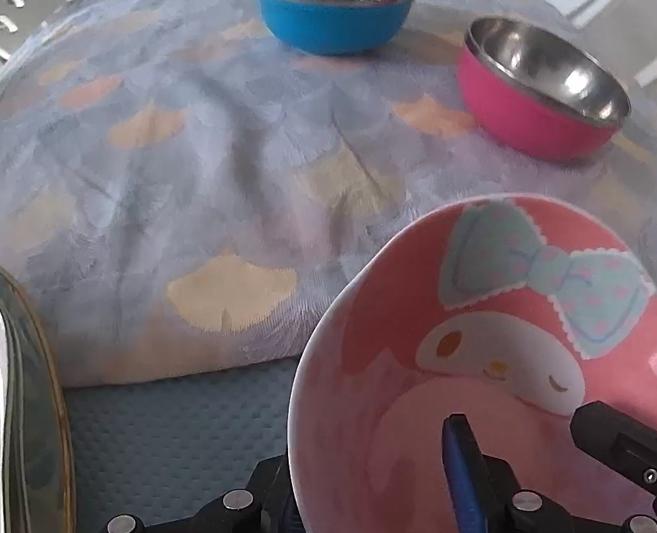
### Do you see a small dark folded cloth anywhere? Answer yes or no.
no

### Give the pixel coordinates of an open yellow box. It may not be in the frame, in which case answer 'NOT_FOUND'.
NOT_FOUND

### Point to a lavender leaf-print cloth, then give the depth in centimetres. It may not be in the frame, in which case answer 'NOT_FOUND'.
(204, 151), 21.8cm

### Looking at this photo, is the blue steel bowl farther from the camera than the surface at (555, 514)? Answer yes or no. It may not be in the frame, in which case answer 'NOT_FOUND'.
yes

